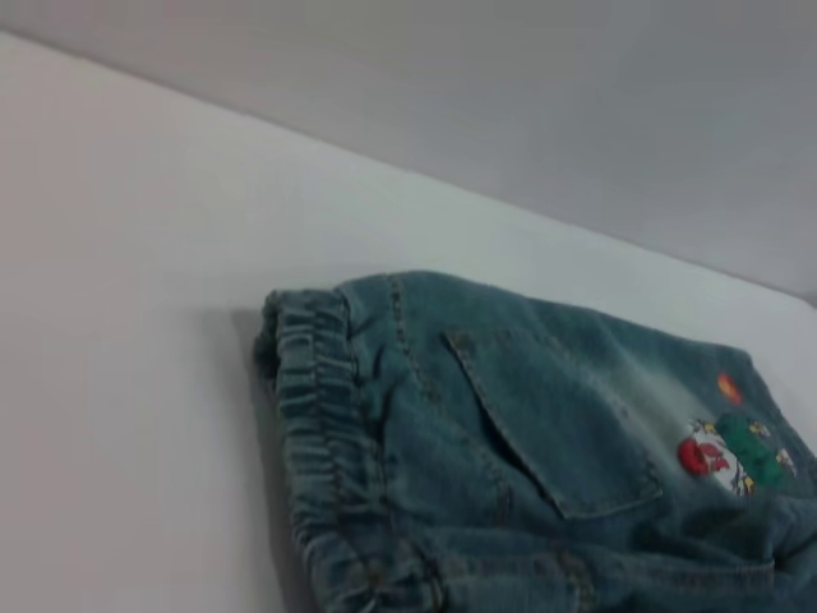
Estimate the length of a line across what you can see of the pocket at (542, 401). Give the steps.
Actual size ≈ 12.2 cm
Edges: (493, 331), (620, 510)
Size in the image = √((620 − 493)² + (510 − 331)²) = 219 px
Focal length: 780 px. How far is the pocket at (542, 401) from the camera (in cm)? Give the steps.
Depth = focal length × actual size ÷ size in the image = 780 × 12.2 ÷ 219 = 43.5 cm
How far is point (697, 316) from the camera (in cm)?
69.0
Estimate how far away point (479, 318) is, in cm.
46.3
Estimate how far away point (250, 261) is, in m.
0.387
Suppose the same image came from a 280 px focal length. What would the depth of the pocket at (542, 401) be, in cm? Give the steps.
Depth = focal length × actual size ÷ size in the image = 280 × 12.2 ÷ 219 = 15.6 cm
